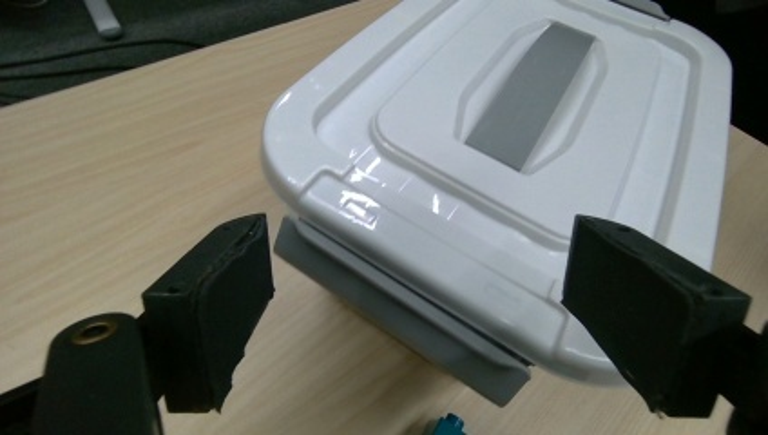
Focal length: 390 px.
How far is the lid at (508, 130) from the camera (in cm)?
15.8
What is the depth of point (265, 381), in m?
0.221
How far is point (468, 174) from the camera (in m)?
0.150
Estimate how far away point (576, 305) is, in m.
0.090
